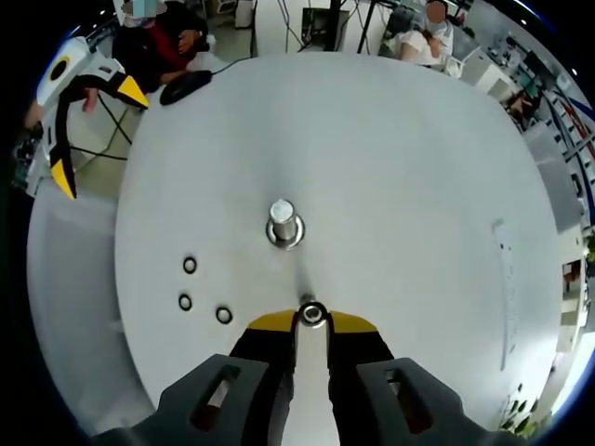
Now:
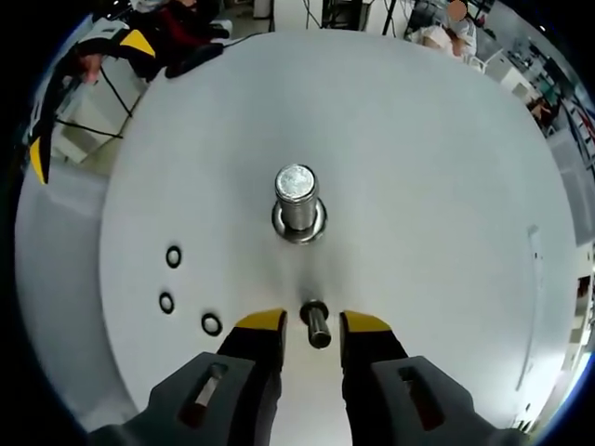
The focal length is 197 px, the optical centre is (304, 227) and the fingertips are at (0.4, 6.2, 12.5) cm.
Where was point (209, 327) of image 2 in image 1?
[222, 318]
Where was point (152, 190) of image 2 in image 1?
[162, 211]
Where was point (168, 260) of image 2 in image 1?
[185, 268]
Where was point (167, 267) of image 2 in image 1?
[184, 273]
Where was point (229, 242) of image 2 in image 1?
[233, 251]
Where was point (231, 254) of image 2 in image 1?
[236, 260]
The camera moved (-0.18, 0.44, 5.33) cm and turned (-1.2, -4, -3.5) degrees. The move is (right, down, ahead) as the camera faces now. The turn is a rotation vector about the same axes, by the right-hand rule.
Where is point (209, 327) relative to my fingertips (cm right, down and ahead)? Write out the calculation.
In image 1: (222, 318)
Lens distortion: too large to triangulate
Depth ≈ 12.8 cm
Right of the camera ≈ -7.5 cm
Down from the camera ≈ 7.9 cm
From the fingertips = (right, down, depth) - fingertips = (-7.5, 7.9, 12.8) - (0.4, 6.2, 12.5) = (-7.9, 1.7, 0.3) cm
Is that point where the fingertips would close? no
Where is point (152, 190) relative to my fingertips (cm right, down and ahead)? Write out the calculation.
In image 1: (162, 211)
Lens distortion: too large to triangulate
Depth ≈ 15.7 cm
Right of the camera ≈ -15.8 cm
Down from the camera ≈ -3.8 cm
From the fingertips = (right, down, depth) - fingertips = (-15.8, -3.8, 15.7) - (0.4, 6.2, 12.5) = (-16.2, -10.0, 3.2) cm
Is that point where the fingertips would close? no
